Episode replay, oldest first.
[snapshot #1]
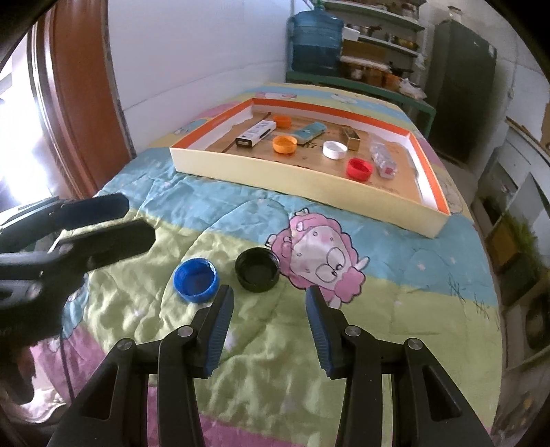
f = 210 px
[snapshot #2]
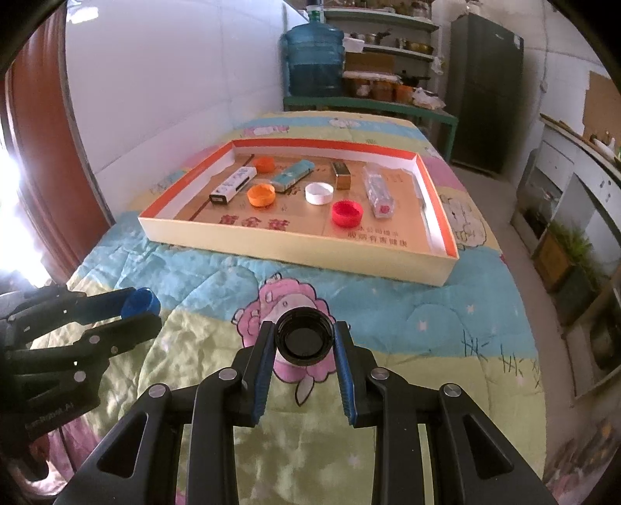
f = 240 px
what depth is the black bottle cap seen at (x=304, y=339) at approx. 0.120 metres
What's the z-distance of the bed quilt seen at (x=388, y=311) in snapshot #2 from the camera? approx. 0.162 metres
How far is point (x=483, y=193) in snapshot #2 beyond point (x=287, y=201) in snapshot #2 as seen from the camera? approx. 1.093 metres
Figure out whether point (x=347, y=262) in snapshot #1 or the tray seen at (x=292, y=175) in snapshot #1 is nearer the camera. point (x=347, y=262) in snapshot #1
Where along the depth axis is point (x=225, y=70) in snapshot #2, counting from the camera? approx. 0.443 metres
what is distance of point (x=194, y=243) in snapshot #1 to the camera approx. 0.163 metres
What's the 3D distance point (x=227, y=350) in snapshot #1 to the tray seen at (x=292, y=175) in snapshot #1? approx. 0.145 metres
